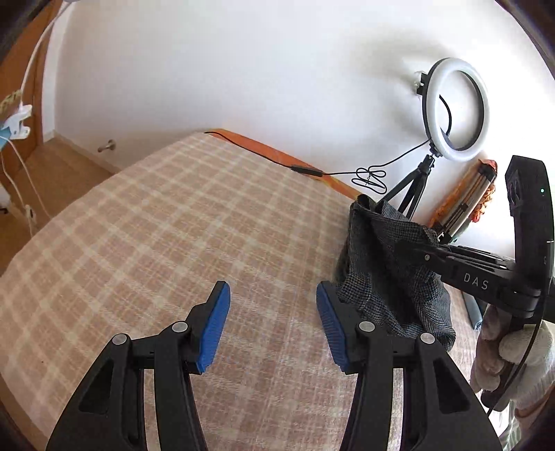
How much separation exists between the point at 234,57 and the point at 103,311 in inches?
21.59

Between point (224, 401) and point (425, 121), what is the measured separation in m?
0.516

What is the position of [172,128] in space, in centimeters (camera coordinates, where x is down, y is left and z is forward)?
(-30.2, 30.1, 53.3)

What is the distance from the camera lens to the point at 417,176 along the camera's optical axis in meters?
0.372

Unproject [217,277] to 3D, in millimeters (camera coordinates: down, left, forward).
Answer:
(45, 54, 195)

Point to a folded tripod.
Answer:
(461, 204)

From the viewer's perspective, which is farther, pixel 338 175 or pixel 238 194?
pixel 338 175

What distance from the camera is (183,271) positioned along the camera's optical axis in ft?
0.609

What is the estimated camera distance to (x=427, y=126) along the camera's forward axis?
307mm

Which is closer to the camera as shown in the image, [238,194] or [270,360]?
[270,360]

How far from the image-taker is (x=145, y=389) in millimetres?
98

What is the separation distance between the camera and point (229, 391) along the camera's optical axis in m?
0.123

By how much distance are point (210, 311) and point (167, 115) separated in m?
0.636

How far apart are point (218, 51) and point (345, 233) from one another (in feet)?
1.695

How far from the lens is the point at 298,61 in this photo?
0.362m

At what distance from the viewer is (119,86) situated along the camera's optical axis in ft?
1.518

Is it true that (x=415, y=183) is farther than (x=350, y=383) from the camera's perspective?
Yes

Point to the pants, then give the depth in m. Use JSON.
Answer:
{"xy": [389, 263], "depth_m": 0.218}

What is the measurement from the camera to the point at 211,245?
220 millimetres
